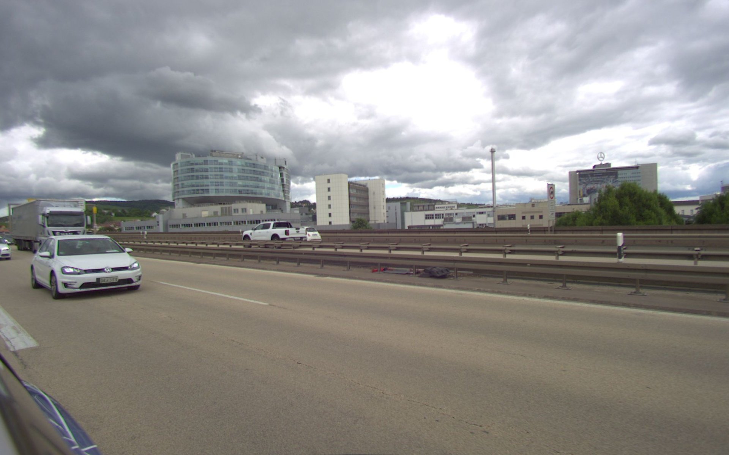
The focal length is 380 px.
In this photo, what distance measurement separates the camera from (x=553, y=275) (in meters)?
9.16

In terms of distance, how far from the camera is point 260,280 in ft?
36.9

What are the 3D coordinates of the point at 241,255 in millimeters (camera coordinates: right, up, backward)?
(-5323, -1288, -17148)

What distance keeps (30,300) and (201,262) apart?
9.54 metres

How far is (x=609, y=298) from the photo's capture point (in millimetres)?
7168

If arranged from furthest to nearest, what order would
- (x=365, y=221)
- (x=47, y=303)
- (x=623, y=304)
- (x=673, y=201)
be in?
(x=365, y=221)
(x=673, y=201)
(x=47, y=303)
(x=623, y=304)

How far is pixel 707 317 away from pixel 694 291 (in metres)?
1.79

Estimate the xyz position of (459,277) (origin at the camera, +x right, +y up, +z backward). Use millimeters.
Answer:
(2675, -1332, -10098)

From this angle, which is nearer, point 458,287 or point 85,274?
point 458,287

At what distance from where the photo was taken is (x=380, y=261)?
11.4 metres

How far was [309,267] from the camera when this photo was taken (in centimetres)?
1392

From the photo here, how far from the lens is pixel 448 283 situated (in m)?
9.50

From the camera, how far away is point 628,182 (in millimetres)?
27994

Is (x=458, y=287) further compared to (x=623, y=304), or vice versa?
(x=458, y=287)

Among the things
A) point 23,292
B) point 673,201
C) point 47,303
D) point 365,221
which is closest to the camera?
point 47,303

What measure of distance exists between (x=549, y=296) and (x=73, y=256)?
11636 mm

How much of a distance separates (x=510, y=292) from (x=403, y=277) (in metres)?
3.19

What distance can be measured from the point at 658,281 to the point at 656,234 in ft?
44.5

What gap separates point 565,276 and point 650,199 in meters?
24.5

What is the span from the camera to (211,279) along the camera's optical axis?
1154 centimetres

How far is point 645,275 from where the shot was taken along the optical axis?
7178mm

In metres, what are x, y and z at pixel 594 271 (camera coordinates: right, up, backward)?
(4.79, -0.90, -7.70)
